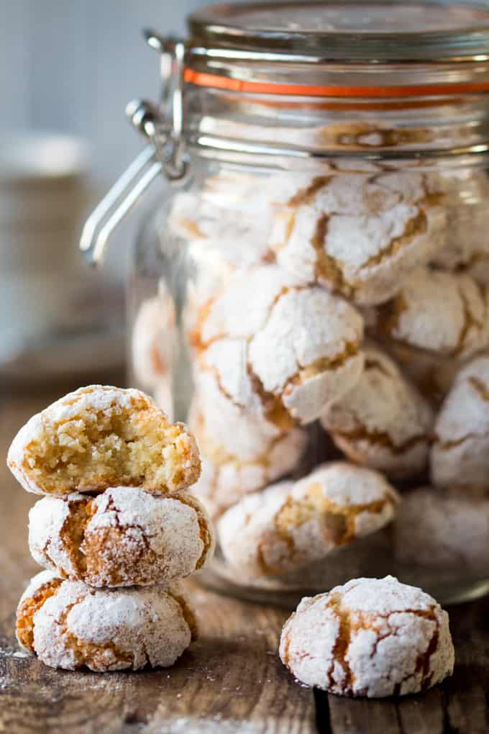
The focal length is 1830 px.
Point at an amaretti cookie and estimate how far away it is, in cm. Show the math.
Location: (103, 445)
Endpoints: (10, 447), (195, 445)
Span in pixels = sqrt((195 - 10)^2 + (447 - 445)^2) = 185 px
Real span ≈ 4.3 cm
Depth = focal length * real span / span in pixels = 1830 * 4.3 / 185 = 42.5 cm
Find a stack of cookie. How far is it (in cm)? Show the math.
Location: (108, 530)
Endpoints: (106, 388), (113, 669)
Span in pixels = sqrt((113 - 106)^2 + (669 - 388)^2) = 281 px
Real span ≈ 6.6 cm
Depth = focal length * real span / span in pixels = 1830 * 6.6 / 281 = 43.0 cm
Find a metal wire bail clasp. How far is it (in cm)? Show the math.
Location: (150, 156)
Endpoints: (96, 264), (183, 44)
Span in pixels = sqrt((183 - 96)^2 + (264 - 44)^2) = 237 px
Real span ≈ 6.6 cm
Depth = focal length * real span / span in pixels = 1830 * 6.6 / 237 = 51.0 cm
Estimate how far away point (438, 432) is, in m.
0.473
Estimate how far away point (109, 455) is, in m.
0.427
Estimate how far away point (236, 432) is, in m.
0.470
